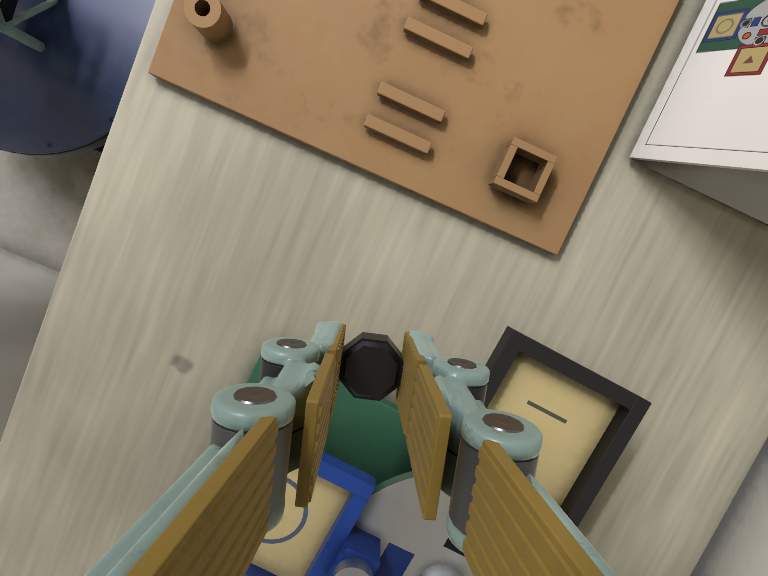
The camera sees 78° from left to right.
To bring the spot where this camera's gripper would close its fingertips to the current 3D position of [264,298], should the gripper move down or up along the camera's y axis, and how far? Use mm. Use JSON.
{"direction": "up", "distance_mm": 30}

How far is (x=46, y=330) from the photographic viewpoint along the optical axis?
0.334m

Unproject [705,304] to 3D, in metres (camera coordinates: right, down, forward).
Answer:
(0.235, 0.012, 0.344)

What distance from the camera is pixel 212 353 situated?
339 mm

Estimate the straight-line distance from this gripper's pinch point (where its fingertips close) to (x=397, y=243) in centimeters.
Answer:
15.3

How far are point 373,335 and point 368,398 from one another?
0.028 metres

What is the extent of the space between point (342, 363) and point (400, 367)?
26 mm

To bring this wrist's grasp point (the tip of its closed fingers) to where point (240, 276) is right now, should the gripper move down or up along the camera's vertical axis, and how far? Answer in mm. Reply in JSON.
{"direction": "up", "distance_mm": 46}

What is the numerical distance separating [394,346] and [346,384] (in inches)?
1.08

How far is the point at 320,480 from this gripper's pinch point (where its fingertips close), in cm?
14.0

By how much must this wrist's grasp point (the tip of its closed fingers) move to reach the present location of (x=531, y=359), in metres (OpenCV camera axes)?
(0.098, 0.007, 0.099)

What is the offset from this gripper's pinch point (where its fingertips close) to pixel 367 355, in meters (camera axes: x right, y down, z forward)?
(-0.002, -0.008, 0.009)

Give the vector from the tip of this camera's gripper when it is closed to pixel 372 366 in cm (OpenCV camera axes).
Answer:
(0.0, -0.3, 1.0)

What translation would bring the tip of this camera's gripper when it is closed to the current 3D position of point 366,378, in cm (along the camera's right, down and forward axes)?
(-0.2, 0.2, 1.0)

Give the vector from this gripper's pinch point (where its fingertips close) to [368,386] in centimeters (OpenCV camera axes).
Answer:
(-0.2, 0.6, 1.1)

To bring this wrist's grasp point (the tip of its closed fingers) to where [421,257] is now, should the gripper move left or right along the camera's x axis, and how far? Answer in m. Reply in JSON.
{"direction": "right", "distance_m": 0.032}

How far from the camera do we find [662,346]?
34.7 centimetres

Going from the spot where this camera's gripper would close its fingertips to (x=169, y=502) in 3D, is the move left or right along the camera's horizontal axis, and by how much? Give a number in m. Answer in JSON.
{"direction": "left", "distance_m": 0.036}

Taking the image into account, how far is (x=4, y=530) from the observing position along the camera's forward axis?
13.90 inches

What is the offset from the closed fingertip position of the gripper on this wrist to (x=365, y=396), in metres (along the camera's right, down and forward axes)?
(-0.003, 0.011, 0.013)
